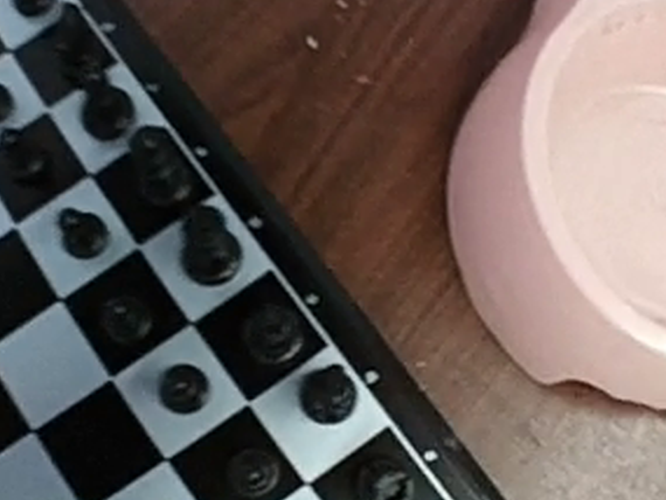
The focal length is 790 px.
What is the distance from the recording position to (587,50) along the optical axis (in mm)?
256

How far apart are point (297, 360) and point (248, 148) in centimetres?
8.3

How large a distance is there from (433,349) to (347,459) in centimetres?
5.1

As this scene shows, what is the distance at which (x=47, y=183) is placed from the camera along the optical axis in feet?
0.843

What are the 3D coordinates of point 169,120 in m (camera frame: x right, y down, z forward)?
(-0.057, -0.045, 0.266)

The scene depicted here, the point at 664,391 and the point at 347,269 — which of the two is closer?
the point at 664,391

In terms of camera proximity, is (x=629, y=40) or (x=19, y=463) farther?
(x=629, y=40)

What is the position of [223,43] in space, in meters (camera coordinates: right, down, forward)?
(-0.042, -0.080, 0.294)

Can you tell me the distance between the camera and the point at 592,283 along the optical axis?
0.224m

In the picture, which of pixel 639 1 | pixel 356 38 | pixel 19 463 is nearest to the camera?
pixel 19 463

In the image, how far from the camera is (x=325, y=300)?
25.3 cm

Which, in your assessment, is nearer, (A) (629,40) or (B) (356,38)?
(A) (629,40)

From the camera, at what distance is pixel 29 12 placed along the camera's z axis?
0.273m

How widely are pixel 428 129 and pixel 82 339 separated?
145 millimetres

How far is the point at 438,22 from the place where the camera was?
0.988 ft

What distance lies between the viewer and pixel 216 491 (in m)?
0.234

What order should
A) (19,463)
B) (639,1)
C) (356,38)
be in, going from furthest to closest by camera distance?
(356,38), (639,1), (19,463)

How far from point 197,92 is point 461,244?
112 millimetres

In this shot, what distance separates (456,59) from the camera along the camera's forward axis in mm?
297

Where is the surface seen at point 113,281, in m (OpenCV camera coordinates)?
(-0.071, 0.011, 0.250)

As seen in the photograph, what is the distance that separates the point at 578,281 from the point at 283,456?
0.103 metres

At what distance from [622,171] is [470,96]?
0.064 m

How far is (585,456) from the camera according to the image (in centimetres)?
26.0
